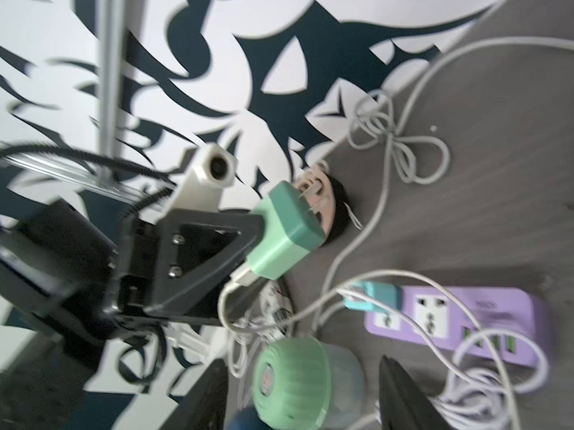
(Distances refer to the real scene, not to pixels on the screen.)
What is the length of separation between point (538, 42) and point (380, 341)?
34.2 cm

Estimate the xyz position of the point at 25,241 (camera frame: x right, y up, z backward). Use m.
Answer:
(-0.179, -0.017, -0.205)

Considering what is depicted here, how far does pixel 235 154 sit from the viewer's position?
659 millimetres

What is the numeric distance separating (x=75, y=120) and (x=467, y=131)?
2.395ft

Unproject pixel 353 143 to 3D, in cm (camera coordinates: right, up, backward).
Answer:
(11.8, 11.8, -48.2)

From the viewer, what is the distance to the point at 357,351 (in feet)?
1.140

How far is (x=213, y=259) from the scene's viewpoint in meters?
0.170

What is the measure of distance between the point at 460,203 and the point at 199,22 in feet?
1.423

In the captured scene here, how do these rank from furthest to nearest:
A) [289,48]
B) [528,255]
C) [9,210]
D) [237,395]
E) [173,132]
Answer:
1. [9,210]
2. [173,132]
3. [237,395]
4. [289,48]
5. [528,255]

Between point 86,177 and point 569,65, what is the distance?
95.6 centimetres

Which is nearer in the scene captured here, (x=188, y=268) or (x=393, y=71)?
(x=188, y=268)

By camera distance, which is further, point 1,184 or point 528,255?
point 1,184

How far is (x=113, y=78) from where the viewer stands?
1.633ft

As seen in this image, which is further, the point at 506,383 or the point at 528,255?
the point at 528,255

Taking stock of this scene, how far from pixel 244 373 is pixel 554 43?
2.154ft

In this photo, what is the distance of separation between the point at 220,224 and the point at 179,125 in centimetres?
50.1

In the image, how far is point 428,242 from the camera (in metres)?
0.304

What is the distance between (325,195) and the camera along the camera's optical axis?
1.319 feet

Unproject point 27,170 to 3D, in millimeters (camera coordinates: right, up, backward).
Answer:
(-646, 104, -746)

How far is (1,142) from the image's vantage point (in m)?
0.709

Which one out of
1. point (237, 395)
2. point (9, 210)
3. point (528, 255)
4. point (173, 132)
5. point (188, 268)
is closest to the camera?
point (188, 268)

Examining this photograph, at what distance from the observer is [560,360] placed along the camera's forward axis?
0.599 feet

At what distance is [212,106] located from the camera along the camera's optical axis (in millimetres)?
554
